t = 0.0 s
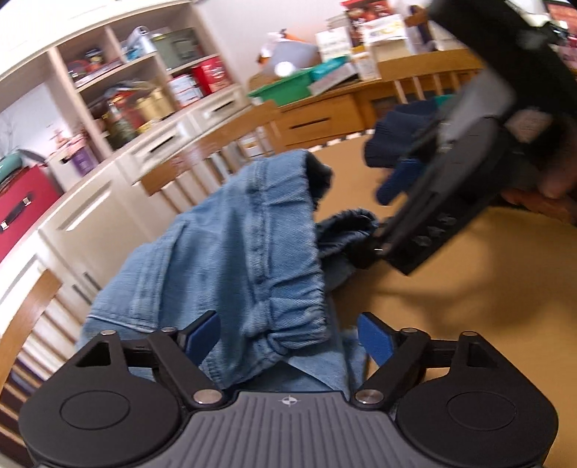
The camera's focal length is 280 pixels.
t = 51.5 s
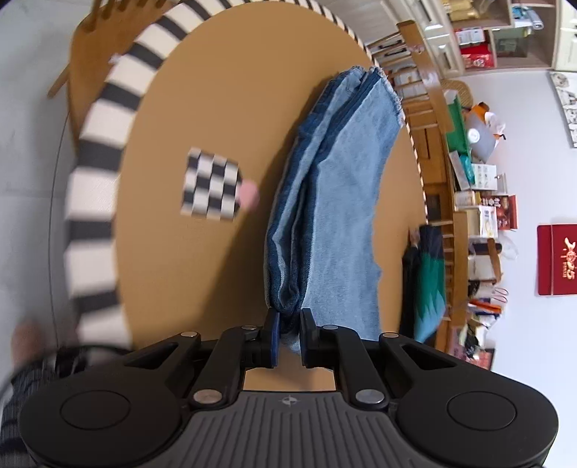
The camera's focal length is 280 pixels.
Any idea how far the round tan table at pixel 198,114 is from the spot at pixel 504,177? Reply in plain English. That's roughly 55.2 in.
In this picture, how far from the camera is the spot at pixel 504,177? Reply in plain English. It's 40.1 in away.
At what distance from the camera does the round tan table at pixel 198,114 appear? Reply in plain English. The camera is 7.4 in from the round tan table at pixel 198,114.
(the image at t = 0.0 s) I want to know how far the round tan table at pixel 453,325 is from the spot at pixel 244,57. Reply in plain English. Roughly 61.9 in in a straight line.
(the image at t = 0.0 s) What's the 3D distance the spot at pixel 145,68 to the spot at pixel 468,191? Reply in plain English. I'd say 60.9 in.
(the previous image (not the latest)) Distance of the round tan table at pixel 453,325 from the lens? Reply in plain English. Depth: 6.4 in.
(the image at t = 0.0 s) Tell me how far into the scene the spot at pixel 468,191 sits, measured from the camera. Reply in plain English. Close to 4.0 in.
